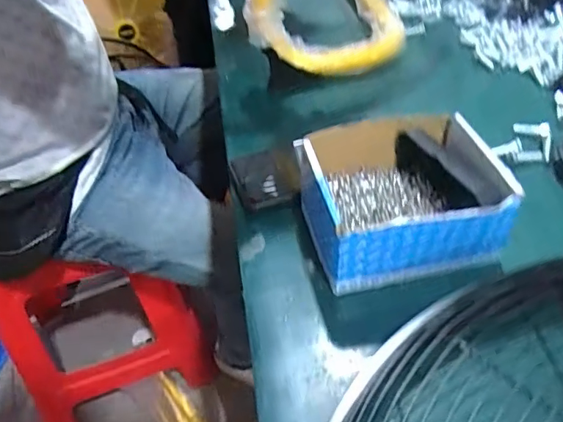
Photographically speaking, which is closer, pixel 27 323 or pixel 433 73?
pixel 433 73

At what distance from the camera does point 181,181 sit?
0.80m

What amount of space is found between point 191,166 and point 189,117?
0.335ft

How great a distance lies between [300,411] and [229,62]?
435 millimetres

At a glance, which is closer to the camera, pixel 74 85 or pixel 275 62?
pixel 275 62

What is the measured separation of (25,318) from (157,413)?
0.35 metres

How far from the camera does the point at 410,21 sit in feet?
2.30

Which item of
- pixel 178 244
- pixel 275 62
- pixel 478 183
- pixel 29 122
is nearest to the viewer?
pixel 478 183

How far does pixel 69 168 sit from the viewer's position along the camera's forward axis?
2.425 feet

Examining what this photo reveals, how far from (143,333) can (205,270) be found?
0.61m

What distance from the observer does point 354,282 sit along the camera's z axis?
1.258ft

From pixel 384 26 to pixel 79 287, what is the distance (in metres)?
1.05

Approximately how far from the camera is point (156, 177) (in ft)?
2.56

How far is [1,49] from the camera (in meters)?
0.60

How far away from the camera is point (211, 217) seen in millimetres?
771

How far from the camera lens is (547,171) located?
0.48 m

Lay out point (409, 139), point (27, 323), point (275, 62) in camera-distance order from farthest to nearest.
point (27, 323)
point (275, 62)
point (409, 139)

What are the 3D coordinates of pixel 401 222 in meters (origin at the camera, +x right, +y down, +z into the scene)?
(0.078, 0.007, 0.340)

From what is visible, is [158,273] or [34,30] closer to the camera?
[34,30]

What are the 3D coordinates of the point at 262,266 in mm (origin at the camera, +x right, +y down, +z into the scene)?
(-15, 44, 416)

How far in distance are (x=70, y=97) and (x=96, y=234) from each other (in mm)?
190

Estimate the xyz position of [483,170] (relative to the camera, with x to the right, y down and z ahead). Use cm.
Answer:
(14.3, -2.9, 37.2)

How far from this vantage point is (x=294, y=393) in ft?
1.11
